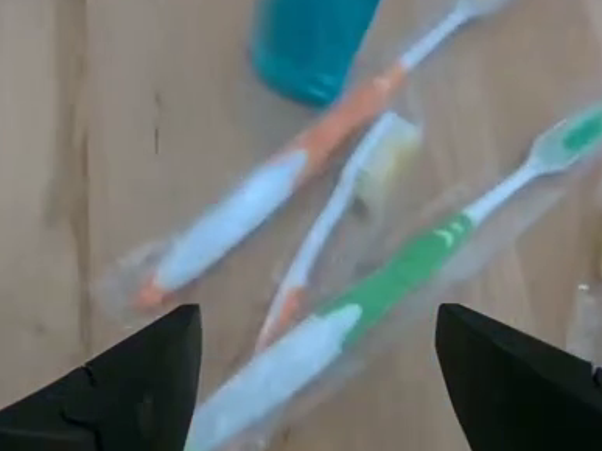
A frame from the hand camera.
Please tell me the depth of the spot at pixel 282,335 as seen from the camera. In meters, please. around 0.148 m
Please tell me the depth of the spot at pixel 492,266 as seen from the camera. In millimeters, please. around 164 mm
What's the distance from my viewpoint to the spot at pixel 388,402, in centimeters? around 14.9 cm
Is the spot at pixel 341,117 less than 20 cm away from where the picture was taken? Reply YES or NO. YES
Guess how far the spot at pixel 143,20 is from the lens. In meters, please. around 0.165 m
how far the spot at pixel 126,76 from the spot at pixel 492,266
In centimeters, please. around 13.1 cm
